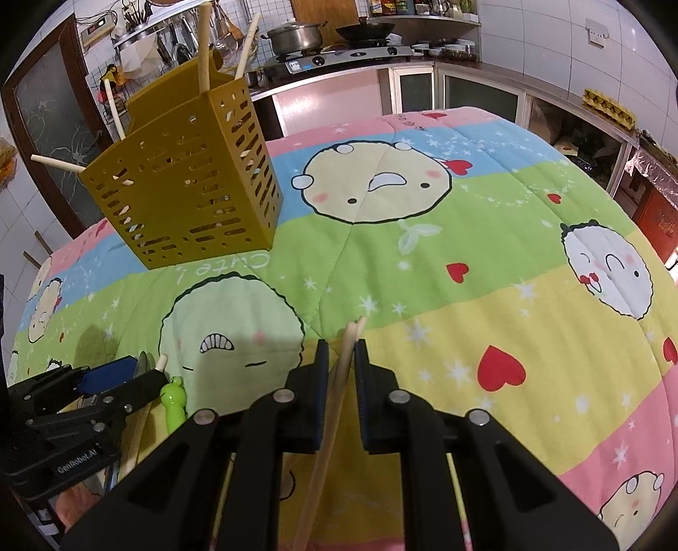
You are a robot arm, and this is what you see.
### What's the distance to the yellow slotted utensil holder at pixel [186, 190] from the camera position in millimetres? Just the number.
157

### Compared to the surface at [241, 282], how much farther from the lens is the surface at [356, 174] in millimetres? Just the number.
52

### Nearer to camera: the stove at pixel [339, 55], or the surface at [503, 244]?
surface at [503, 244]

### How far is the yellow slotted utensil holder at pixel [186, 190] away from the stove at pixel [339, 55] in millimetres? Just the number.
1163

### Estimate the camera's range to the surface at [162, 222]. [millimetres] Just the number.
176

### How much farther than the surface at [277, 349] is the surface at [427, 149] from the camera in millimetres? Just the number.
99

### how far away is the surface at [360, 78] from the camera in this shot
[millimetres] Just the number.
957

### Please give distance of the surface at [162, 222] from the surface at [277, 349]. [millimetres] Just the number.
144

